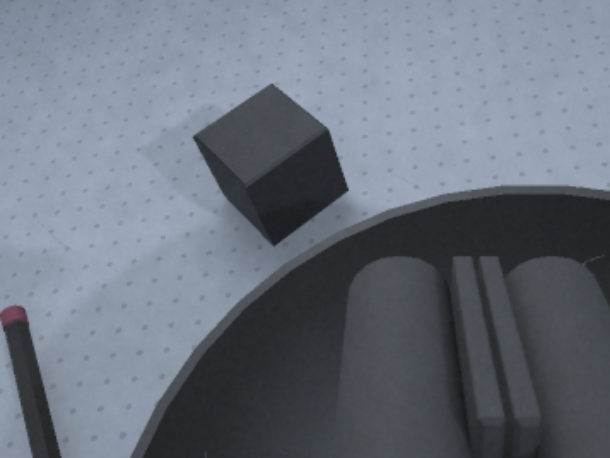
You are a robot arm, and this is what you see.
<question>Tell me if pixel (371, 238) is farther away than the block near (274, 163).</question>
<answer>No</answer>
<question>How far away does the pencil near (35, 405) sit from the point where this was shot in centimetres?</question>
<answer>Roughly 27.2 centimeters</answer>
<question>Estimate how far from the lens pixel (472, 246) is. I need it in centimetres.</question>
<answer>Roughly 21.1 centimeters</answer>
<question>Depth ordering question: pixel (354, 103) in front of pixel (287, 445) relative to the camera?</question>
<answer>No</answer>
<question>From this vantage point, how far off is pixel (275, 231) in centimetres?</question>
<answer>Roughly 29.3 centimeters</answer>
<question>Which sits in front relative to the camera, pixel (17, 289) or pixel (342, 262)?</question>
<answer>Pixel (342, 262)</answer>
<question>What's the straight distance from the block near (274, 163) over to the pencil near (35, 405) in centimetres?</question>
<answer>Roughly 11.7 centimeters</answer>
